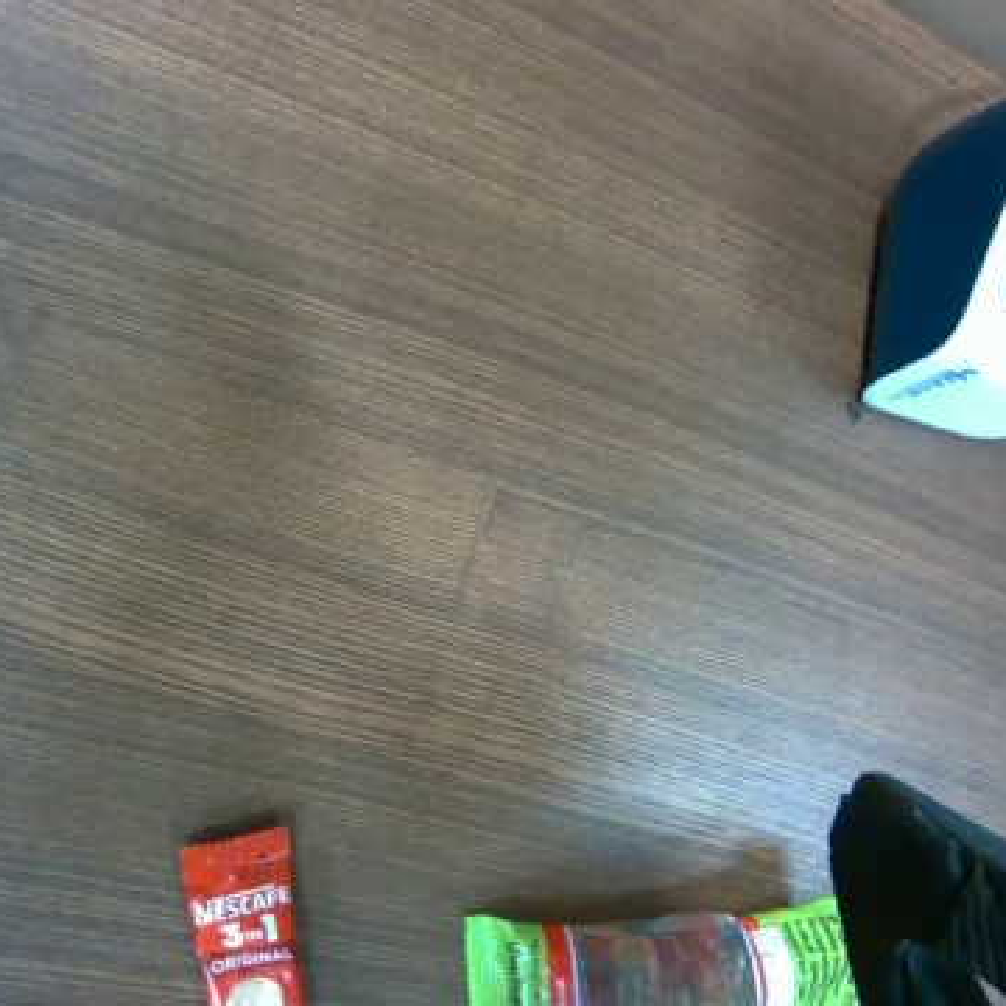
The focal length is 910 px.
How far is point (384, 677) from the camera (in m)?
0.31
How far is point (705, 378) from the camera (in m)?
0.36
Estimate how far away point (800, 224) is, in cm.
38.7
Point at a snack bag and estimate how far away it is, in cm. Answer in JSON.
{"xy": [705, 959], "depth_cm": 32.1}
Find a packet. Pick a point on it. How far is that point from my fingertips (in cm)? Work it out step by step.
Where the fingertips would meet: pixel (381, 827), depth ~ 9.5 cm
Packet: pixel (238, 870), depth ~ 28.5 cm
Forward = object depth - fingertip depth = 28.5 - 9.5 = 19.0 cm
Right of the fingertips ~ -4.7 cm
Down from the fingertips ~ 8.1 cm
Straight-line distance = sqrt(forward**2 + right**2 + down**2) = sqrt(19.0**2 + (-4.7)**2 + 8.1**2) = 21.2 cm
